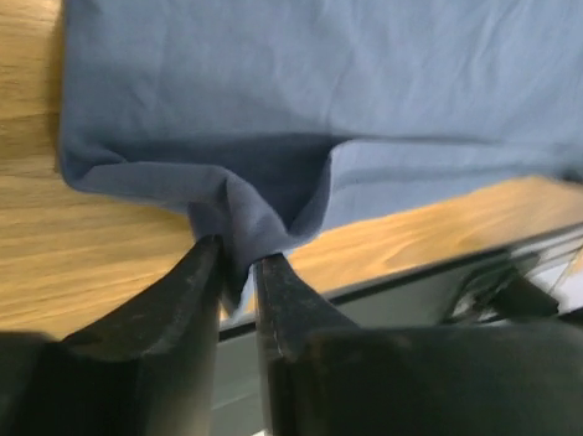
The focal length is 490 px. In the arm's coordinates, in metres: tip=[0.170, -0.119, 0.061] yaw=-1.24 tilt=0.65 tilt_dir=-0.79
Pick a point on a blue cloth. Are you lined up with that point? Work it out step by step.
Blue cloth: pixel (298, 61)
Spot straight below the gripper: (204, 210)
Offset right in the image ≈ 0.065 m
Offset up in the image ≈ 0.027 m
Image right, in the arm's axes = (cos(yaw), sin(yaw)) = (cos(-1.24), sin(-1.24)) = (0.325, -0.946)
Image up, in the arm's axes = (-sin(yaw), cos(yaw)) = (0.946, 0.325)
Move = offset right × image right + offset up × image up = 0.065 × (0.325, -0.946) + 0.027 × (0.946, 0.325) = (0.047, -0.053) m
Goal = tip + move = (0.170, -0.119) + (0.047, -0.053) = (0.217, -0.172) m
Length of the move = √(0.047² + (-0.053)²) = 0.071 m
Lined up (within 0.02 m)? 0.071 ≥ 0.02, so no
